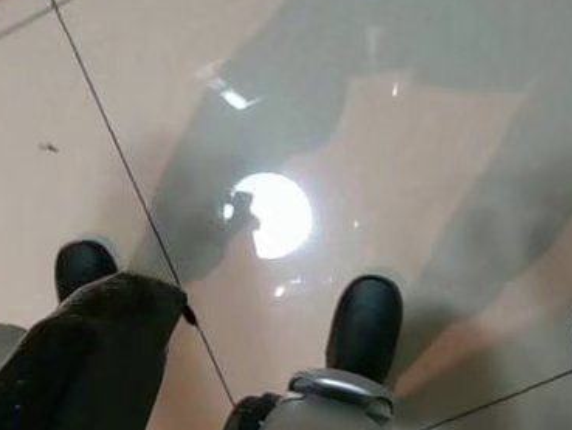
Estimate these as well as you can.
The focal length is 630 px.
<question>please estimate depth for the surface at x=487, y=325
A) 8.5 in
B) 14.4 in
C) 40.9 in
D) 24.2 in</question>
<answer>D</answer>
<question>What distance is the surface at x=223, y=152 from the camera at?
A) 26.0 in
B) 47.4 in</question>
<answer>A</answer>
<question>Does the gap between the lens and the surface at x=42, y=163 exceed 70 in?
A) Yes
B) No</question>
<answer>B</answer>
<question>What's the straight distance from the surface at x=427, y=398 over to the surface at x=217, y=332?
A) 4.9 in
B) 9.0 in</question>
<answer>B</answer>
<question>Find out if the surface at x=169, y=100 is farther than 10 in from the camera
A) No
B) Yes</question>
<answer>B</answer>
